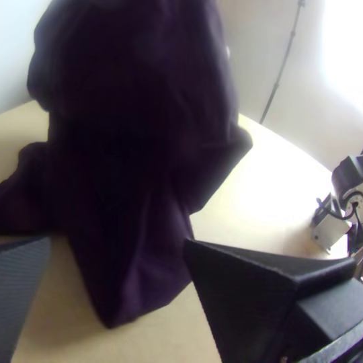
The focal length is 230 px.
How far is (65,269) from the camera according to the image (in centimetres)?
21.8

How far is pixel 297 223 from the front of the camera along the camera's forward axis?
0.382 meters

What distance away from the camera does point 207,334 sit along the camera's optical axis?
0.702ft

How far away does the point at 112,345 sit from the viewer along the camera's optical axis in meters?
0.178

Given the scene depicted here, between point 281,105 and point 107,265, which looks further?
point 281,105

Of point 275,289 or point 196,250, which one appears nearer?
point 275,289

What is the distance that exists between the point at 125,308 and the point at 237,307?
6.31 inches

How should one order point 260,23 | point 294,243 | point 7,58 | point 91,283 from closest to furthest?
1. point 91,283
2. point 294,243
3. point 7,58
4. point 260,23

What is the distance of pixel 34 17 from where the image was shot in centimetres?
40.5

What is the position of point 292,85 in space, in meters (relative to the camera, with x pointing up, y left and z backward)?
(0.510, -0.643, -1.099)

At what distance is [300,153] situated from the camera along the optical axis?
59.0 centimetres

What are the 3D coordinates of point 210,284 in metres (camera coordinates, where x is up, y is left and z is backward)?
(-0.041, -0.014, -0.088)

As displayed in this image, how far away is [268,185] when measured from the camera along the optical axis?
1.424ft

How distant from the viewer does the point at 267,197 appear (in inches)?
16.06

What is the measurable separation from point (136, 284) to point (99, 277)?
0.038 metres

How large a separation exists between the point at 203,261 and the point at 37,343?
7.67 inches

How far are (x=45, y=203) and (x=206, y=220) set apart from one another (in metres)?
0.219

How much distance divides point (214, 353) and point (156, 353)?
64 millimetres

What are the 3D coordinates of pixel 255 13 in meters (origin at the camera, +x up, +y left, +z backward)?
(0.974, -0.524, -1.080)

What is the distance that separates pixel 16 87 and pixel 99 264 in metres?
0.571

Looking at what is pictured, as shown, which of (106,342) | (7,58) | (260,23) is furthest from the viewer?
(260,23)

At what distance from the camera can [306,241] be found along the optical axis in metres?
0.357

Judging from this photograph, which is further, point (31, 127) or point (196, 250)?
point (31, 127)
